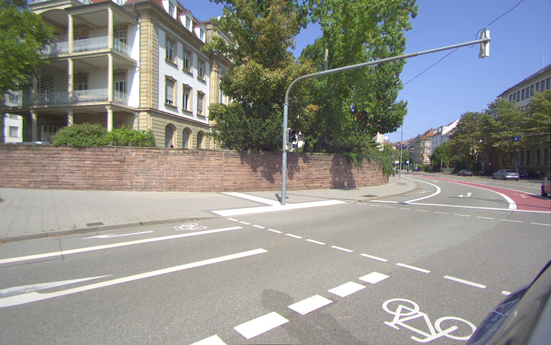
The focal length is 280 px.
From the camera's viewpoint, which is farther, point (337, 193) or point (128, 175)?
point (337, 193)

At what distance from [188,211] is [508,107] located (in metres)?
67.7

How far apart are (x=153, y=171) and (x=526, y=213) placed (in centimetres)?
1612

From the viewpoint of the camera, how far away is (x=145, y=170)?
1488 centimetres

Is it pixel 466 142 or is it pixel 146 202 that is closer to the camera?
pixel 146 202

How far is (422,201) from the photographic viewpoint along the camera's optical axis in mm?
14163

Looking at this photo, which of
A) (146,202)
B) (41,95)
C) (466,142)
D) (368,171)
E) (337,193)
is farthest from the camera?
(466,142)

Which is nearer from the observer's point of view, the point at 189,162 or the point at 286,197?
the point at 286,197

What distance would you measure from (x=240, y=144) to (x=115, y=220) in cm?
922

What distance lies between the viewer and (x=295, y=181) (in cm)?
1801

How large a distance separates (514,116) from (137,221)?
2695 inches

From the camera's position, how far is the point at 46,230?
652 cm

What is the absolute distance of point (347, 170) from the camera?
2083 centimetres

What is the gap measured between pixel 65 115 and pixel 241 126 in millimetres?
24309

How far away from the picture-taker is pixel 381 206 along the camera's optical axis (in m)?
11.9

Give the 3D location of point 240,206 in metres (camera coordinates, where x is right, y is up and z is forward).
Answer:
(-1.23, -1.41, 11.18)

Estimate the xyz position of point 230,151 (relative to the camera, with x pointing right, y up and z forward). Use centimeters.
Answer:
(-235, 94, 1609)

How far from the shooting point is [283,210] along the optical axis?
35.2 feet

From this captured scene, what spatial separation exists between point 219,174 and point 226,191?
1.00 meters

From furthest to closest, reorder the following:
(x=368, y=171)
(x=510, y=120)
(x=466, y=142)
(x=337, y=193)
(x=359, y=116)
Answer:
(x=466, y=142)
(x=510, y=120)
(x=359, y=116)
(x=368, y=171)
(x=337, y=193)

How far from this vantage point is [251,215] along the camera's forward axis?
9.50m

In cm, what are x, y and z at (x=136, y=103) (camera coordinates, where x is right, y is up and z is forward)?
(-1277, 598, 2694)

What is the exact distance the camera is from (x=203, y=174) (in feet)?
51.4
